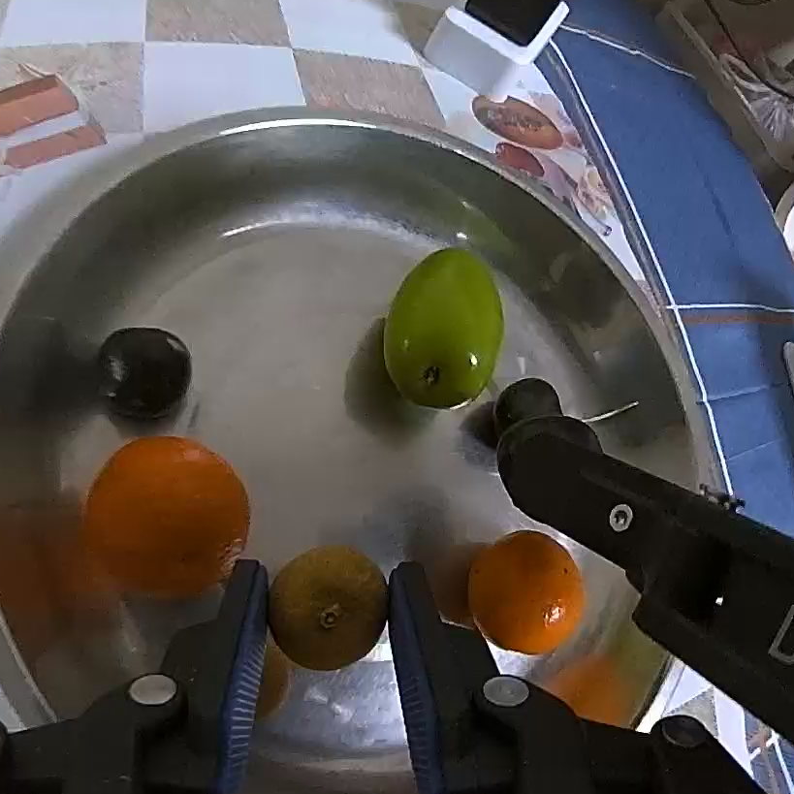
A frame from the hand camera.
<question>Pulled directly away from the camera, would the green mango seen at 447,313 lead the way ahead of the small brown round fruit seen at 329,593?
(A) no (B) yes</question>
<answer>B</answer>
<question>If I add a logo on one half, which half makes it overlap the part of the steel bowl seen at 264,238, right or left?
(A) left (B) right</question>
<answer>A</answer>
<question>Which would a lidar pulse from the camera bounce back from later: the small brown round fruit seen at 329,593 or the green mango?
(A) the green mango (B) the small brown round fruit</question>
<answer>A</answer>
<question>If this photo were printed on thin paper and viewed through the back against a light, would the small orange seen at 523,580 appear to the right or left of the small brown round fruit seen at 329,593?
(A) right (B) left</question>
<answer>B</answer>
<question>Starting from the middle of the photo, should the arm slide right or left to avoid the steel bowl seen at 264,238?
(A) right (B) left</question>
<answer>A</answer>
